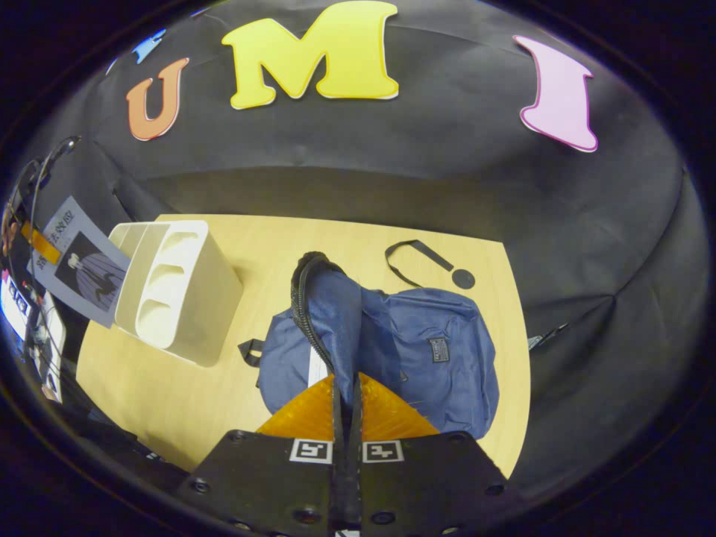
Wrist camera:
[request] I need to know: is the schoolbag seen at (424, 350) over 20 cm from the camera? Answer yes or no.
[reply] yes
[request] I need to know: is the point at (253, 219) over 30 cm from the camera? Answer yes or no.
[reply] yes
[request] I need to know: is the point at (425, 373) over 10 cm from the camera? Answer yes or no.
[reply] yes
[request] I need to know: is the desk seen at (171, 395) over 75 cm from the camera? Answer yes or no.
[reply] no
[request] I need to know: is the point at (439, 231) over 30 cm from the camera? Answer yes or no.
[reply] yes
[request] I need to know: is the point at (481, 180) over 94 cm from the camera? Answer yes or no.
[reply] no
